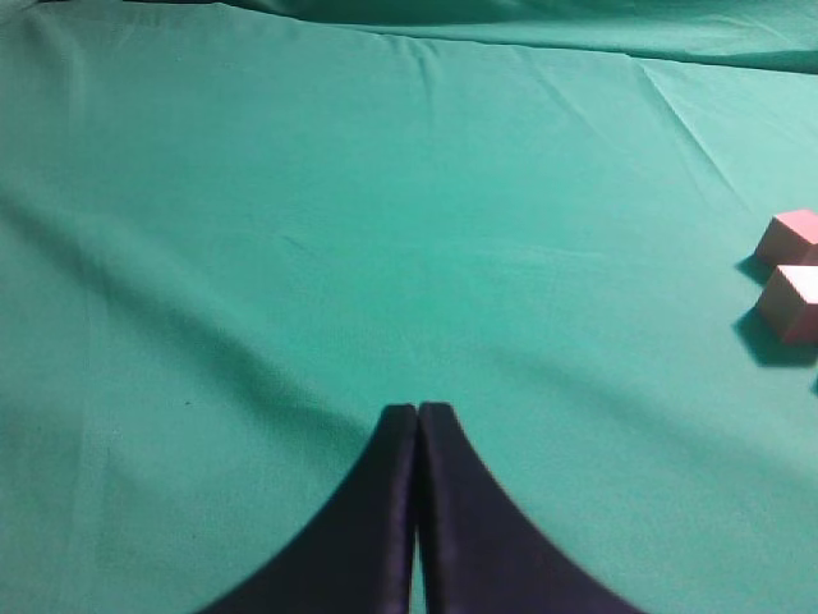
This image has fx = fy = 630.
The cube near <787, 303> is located 25 centimetres from the end effector's fingertips.
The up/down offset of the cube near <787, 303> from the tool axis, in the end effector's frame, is 4 centimetres down.
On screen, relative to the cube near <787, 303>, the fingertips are lower.
